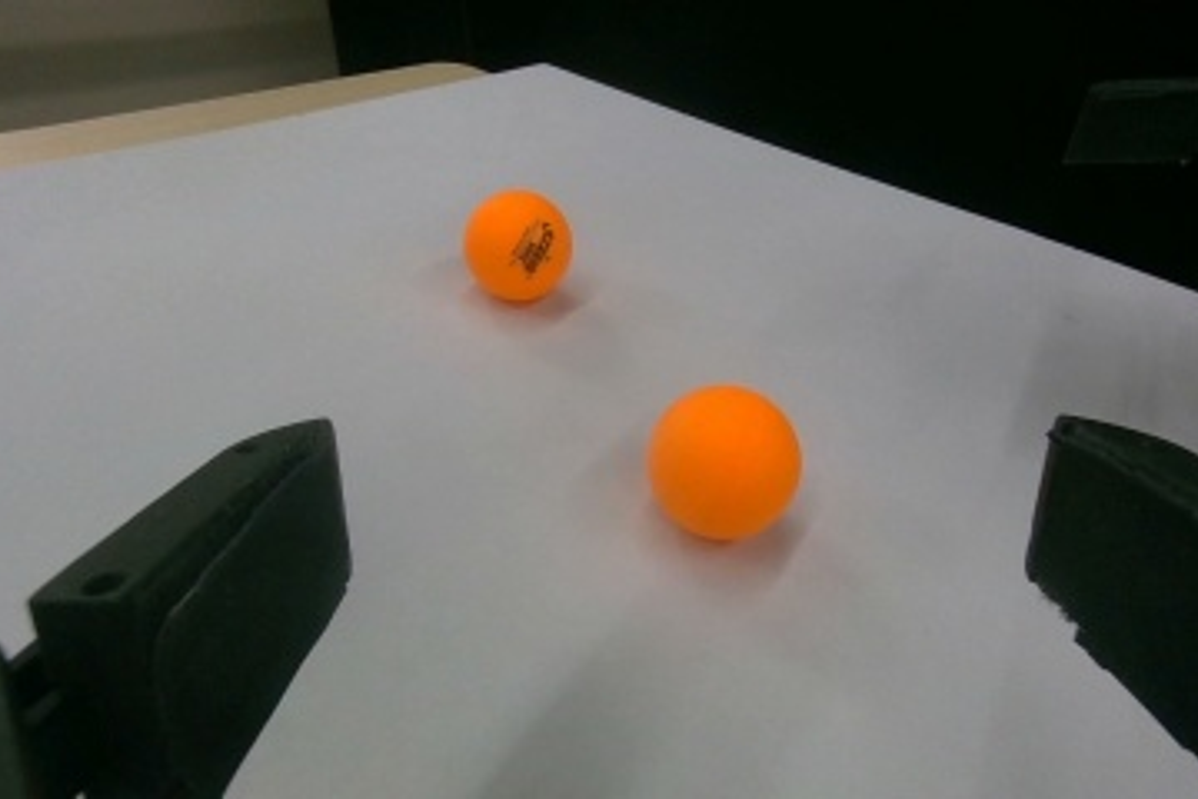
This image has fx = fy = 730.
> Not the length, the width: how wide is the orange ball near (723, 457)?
The width of the orange ball near (723, 457) is 3.7 centimetres.
